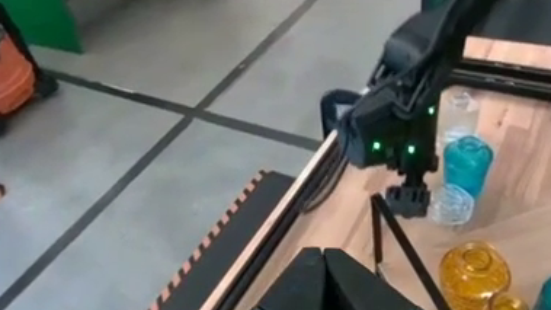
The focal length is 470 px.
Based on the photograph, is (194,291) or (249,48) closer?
(194,291)

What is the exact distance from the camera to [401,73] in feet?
1.760

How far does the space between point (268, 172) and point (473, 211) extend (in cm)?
143.9

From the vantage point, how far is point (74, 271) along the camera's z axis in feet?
6.166

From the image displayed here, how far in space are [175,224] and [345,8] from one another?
1.945 metres

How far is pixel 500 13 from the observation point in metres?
2.567

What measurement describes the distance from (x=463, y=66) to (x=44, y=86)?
8.852 ft

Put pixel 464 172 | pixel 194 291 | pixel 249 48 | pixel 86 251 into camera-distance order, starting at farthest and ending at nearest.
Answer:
pixel 249 48 > pixel 86 251 > pixel 194 291 > pixel 464 172

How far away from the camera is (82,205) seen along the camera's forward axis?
7.120 ft

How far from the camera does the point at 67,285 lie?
1.828 m

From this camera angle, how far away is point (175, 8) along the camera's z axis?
11.881ft

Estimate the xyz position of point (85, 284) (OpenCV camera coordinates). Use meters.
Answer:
(-0.745, 0.507, 1.819)

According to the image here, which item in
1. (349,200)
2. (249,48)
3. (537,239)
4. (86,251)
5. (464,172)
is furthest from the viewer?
(249,48)

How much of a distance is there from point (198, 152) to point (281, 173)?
0.463m

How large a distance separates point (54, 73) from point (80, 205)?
1389 mm

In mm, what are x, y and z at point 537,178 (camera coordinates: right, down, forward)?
(413, 37, 730)

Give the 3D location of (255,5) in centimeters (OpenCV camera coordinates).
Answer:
(-14.3, -106.0, 343.0)

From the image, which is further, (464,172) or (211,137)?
(211,137)

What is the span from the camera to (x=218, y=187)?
82.95 inches

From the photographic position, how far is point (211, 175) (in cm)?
217.4

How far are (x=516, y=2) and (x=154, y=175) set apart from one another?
215.7 centimetres

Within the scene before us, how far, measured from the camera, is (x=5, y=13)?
2.873 meters

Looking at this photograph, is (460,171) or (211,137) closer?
(460,171)
